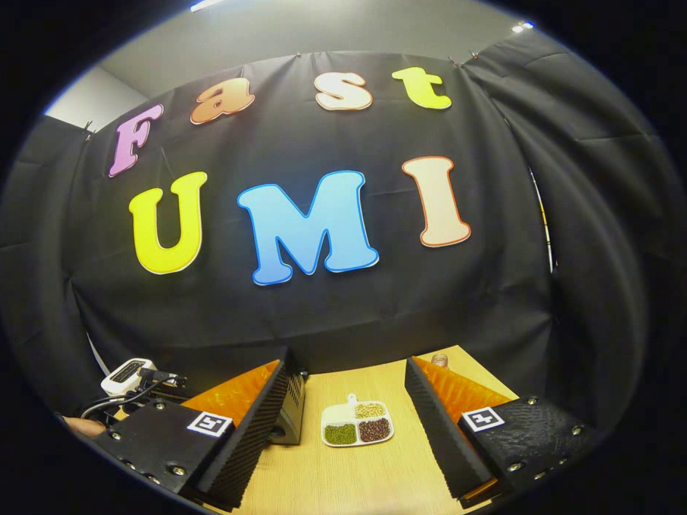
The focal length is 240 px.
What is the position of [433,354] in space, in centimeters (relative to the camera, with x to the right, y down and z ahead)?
(29.0, 35.0, 66.2)

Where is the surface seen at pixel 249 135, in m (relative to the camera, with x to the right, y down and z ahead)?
(-0.270, -0.409, 0.564)

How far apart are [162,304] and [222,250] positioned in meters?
0.309

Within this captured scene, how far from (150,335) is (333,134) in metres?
0.942

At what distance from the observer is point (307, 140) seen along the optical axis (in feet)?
1.908

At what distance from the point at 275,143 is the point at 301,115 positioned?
135mm

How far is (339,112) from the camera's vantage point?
58.4 cm

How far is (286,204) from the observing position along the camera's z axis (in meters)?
0.585

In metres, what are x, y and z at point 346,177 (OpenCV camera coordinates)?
(0.008, -0.240, 0.594)

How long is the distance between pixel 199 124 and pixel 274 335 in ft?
2.630

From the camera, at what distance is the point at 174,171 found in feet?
1.795

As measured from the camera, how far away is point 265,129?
1.862ft

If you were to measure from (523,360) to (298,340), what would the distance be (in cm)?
82.0

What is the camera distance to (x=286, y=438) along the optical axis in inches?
12.70

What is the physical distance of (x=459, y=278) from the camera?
0.637 meters

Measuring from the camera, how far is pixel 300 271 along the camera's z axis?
0.608m

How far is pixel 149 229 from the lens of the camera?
1.784 ft

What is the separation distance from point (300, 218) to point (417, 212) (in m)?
0.313
